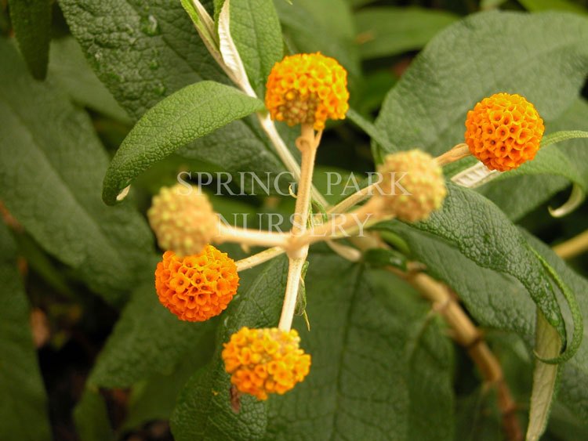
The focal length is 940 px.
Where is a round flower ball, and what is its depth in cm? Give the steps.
Location: (265, 361)
Edges: (223, 358), (310, 364)
Size in pixels = √((310 - 223)² + (364 - 358)²) = 87 px
True size ≈ 1.8 cm
Distance = focal length × true size / size in pixels = 940 × 1.8 / 87 = 19.4 cm
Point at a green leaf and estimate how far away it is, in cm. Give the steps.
Location: (493, 245)
Edges: (443, 203), (564, 327)
Size in pixels = √((564 - 443)² + (327 - 203)²) = 173 px
True size ≈ 4.2 cm
Distance = focal length × true size / size in pixels = 940 × 4.2 / 173 = 22.8 cm
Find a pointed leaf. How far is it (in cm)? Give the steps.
Location: (175, 128)
Edges: (104, 177), (236, 89)
Size in pixels = √((236 - 104)² + (177 - 89)²) = 159 px
True size ≈ 3.7 cm
Distance = focal length × true size / size in pixels = 940 × 3.7 / 159 = 21.9 cm
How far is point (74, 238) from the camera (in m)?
0.290
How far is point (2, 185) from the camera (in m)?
0.285
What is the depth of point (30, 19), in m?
0.255
